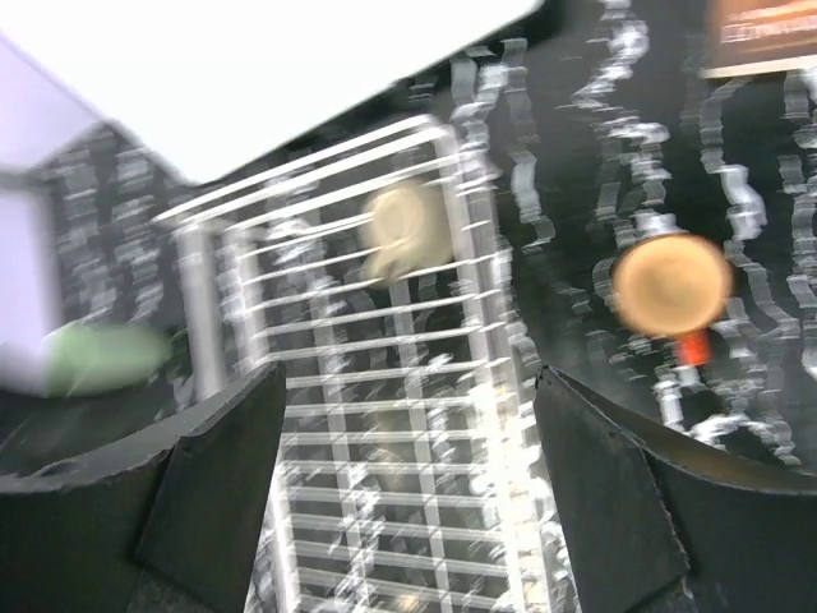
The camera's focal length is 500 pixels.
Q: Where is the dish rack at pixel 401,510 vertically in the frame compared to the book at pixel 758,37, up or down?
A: down
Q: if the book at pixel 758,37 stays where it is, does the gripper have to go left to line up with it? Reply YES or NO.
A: NO
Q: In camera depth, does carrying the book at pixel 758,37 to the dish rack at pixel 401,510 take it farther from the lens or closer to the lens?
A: farther
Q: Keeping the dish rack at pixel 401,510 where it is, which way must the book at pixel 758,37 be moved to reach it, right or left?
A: left
